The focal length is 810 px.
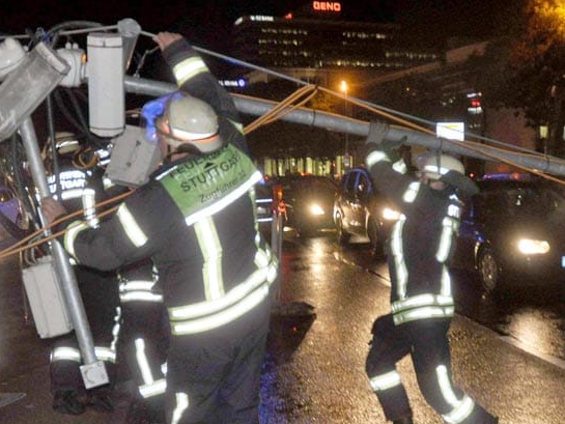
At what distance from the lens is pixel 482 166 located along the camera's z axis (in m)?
34.8

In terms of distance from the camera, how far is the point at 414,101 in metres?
48.2

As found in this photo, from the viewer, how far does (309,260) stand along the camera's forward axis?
15121 millimetres

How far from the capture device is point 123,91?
413 centimetres

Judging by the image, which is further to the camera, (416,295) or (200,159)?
(416,295)

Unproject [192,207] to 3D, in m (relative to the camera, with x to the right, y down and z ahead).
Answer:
(-0.40, -0.02, 3.63)

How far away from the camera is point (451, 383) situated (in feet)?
16.0

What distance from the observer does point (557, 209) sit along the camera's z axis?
11.6 meters

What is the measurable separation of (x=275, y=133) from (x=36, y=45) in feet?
207

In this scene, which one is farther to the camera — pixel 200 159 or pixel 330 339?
pixel 330 339

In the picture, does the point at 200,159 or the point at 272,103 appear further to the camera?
the point at 272,103

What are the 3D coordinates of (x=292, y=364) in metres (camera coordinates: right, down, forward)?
(0.10, 1.43, 7.59)

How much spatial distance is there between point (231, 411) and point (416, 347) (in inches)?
61.5

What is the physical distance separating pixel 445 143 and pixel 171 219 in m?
2.35

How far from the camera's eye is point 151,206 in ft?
11.7

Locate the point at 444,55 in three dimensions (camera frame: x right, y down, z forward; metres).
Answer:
(11.17, -10.81, 55.68)

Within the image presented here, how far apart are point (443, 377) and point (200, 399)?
176cm

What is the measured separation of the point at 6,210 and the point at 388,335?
8.26 m

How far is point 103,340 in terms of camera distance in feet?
19.8

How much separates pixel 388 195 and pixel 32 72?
2.24 meters

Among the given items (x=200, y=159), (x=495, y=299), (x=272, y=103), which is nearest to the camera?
(x=200, y=159)

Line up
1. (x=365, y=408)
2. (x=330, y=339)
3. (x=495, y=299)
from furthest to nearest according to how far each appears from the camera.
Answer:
(x=495, y=299)
(x=330, y=339)
(x=365, y=408)

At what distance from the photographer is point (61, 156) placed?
5.96 metres
